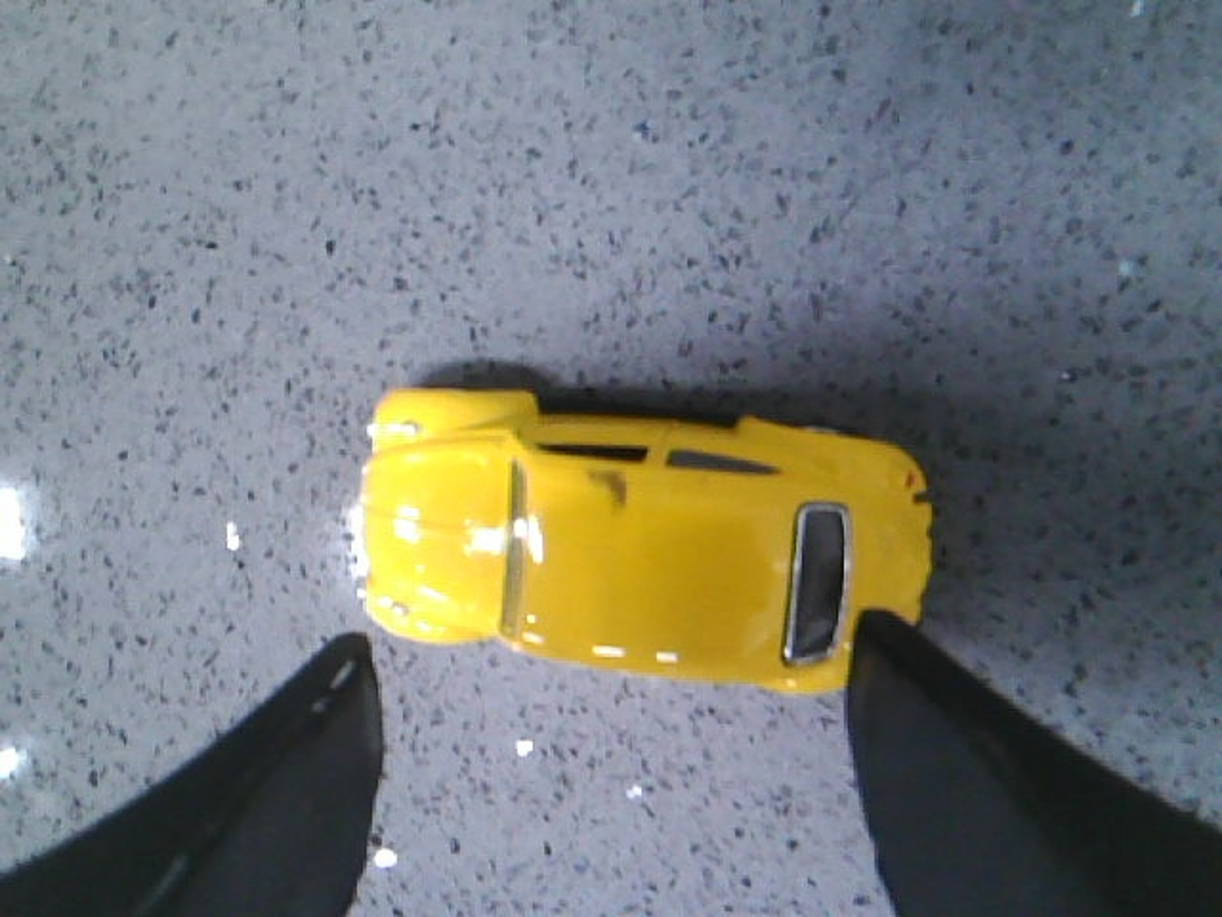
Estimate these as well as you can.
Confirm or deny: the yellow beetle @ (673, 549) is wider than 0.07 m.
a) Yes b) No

b

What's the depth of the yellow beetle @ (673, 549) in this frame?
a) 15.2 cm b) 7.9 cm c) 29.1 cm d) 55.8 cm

a

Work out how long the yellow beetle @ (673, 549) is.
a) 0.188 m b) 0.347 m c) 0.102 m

c

